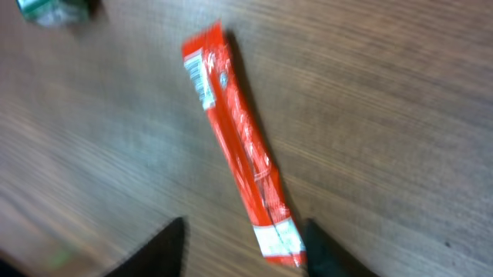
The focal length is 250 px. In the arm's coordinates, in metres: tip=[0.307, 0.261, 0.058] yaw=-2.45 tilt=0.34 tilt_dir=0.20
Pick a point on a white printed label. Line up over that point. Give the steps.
White printed label: pixel (280, 239)
Where the gripper would land: (275, 168)
Offset right in the picture: about 0.006 m
Offset up in the picture: about -0.046 m
Picture right, in the arm's axes = (cos(yaw), sin(yaw)) = (cos(-2.45), sin(-2.45)) = (-0.770, -0.638)
Picture up, in the arm's axes = (-sin(yaw), cos(yaw)) = (0.638, -0.770)
Move = offset right * picture right + offset up * picture up = 0.006 * (-0.770, -0.638) + (-0.046) * (0.638, -0.770) = (-0.034, 0.032) m
New position = tip + move = (0.307, 0.261) + (-0.034, 0.032) = (0.273, 0.293) m
Length of the move = sqrt((-0.034)^2 + 0.032^2) = 0.047 m
Lined up already (within 0.02 m)? 0.047 >= 0.02, so no
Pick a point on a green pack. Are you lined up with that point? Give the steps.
Green pack: pixel (50, 12)
Where the gripper would land: (275, 168)
Offset right in the picture: about -0.146 m
Offset up in the picture: about 0.094 m
Picture right, in the arm's axes = (cos(yaw), sin(yaw)) = (cos(-2.45), sin(-2.45)) = (-0.770, -0.638)
Picture up, in the arm's axes = (-sin(yaw), cos(yaw)) = (0.638, -0.770)
Move = offset right * picture right + offset up * picture up = -0.146 * (-0.770, -0.638) + 0.094 * (0.638, -0.770) = (0.172, 0.021) m
New position = tip + move = (0.307, 0.261) + (0.172, 0.021) = (0.479, 0.282) m
Length of the move = sqrt(0.172^2 + 0.021^2) = 0.173 m
Lined up (within 0.02 m)? 0.173 >= 0.02, so no
